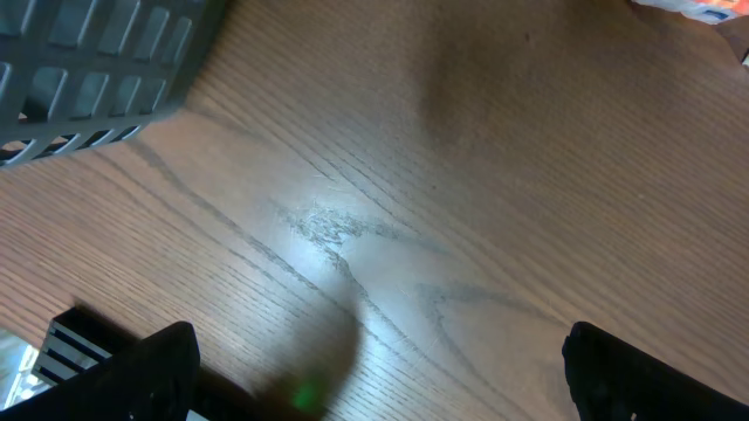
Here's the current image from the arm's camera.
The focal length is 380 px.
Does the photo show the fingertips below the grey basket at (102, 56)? yes
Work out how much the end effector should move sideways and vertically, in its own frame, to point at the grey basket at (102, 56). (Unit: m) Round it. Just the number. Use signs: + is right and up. [-0.11, 0.06]
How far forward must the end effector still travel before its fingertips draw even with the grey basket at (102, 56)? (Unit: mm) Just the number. 99
